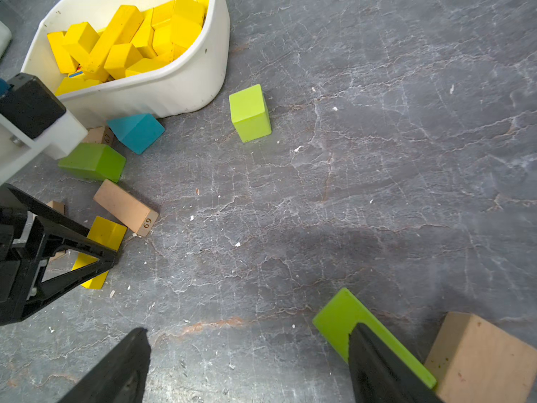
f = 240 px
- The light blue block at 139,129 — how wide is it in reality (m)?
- From the image, the width of the light blue block at 139,129 is estimated at 0.039 meters.
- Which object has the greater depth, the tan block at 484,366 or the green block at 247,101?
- From the camera's viewpoint, the farther of the tan block at 484,366 and the green block at 247,101 is the green block.
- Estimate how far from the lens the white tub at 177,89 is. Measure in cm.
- The estimated depth of the white tub at 177,89 from the camera is 22.6 centimeters.
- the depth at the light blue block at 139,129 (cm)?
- In this image, the depth of the light blue block at 139,129 is roughly 25.2 centimeters.
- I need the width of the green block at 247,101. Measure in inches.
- To fit around the green block at 247,101, the fingers should spread 1.2 inches.
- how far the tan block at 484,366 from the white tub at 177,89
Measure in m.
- The direct distance between the tan block at 484,366 and the white tub at 177,89 works out to 0.274 meters.
